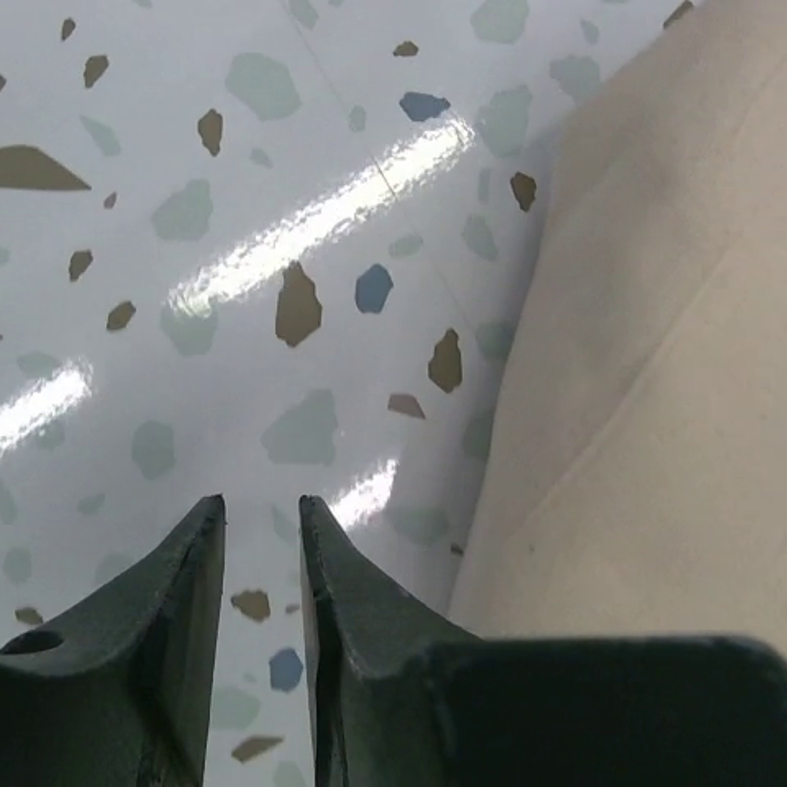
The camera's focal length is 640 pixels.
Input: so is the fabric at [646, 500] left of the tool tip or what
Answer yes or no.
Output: No
